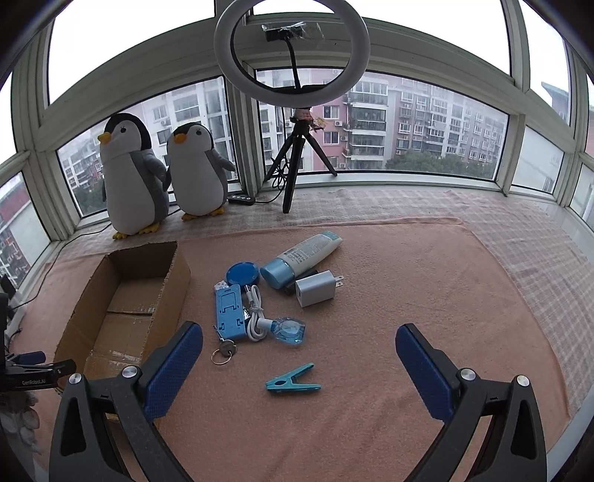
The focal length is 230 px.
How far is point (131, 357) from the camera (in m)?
0.23
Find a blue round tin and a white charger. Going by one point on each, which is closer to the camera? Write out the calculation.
Blue round tin: pixel (243, 273), depth ≈ 32.6 cm
White charger: pixel (317, 292), depth ≈ 28.2 cm
Comparison: 28.2 < 32.6
Closer: white charger
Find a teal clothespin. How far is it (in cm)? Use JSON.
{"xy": [293, 382], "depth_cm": 21.1}
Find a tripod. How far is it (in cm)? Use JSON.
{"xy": [296, 132], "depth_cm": 42.2}
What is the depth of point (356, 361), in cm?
23.2
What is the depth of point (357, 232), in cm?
40.9
